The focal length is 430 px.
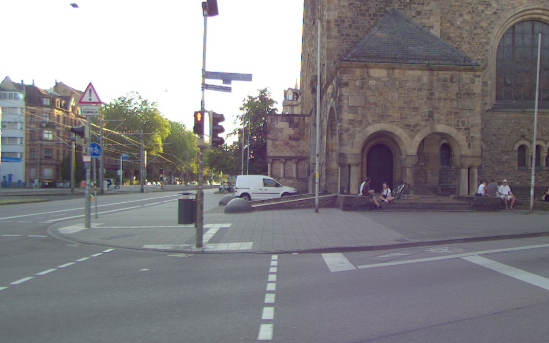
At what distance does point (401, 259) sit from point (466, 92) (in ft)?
49.6

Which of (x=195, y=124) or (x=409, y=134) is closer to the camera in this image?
(x=195, y=124)

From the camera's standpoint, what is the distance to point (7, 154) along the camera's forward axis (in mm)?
72959

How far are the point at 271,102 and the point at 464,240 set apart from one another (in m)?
44.4

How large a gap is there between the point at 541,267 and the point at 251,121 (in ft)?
144

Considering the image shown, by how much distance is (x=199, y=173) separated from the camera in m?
10.8

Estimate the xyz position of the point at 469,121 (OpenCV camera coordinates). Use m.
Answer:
(9.52, -2.35, 20.57)

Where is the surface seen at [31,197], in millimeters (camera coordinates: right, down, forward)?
(-14420, 1488, 27137)

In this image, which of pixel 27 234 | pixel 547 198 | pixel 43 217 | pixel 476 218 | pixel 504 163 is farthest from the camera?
pixel 504 163

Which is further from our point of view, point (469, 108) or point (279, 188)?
point (279, 188)

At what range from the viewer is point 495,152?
27712 millimetres

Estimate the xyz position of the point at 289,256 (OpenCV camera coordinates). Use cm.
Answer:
(34, 169, 897)

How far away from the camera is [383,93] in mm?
20531

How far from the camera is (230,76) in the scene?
1093cm

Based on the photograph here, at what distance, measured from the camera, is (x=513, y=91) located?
94.1 feet

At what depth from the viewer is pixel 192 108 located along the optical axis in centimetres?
1057

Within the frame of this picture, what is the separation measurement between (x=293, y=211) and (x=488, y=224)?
7137mm

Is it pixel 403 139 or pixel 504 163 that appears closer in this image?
pixel 403 139

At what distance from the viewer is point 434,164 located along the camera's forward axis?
25959 mm

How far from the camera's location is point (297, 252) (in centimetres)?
947

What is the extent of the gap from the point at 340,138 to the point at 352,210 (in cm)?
423

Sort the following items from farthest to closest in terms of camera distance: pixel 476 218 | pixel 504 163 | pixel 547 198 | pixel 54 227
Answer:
1. pixel 504 163
2. pixel 547 198
3. pixel 476 218
4. pixel 54 227

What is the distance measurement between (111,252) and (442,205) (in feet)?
48.2
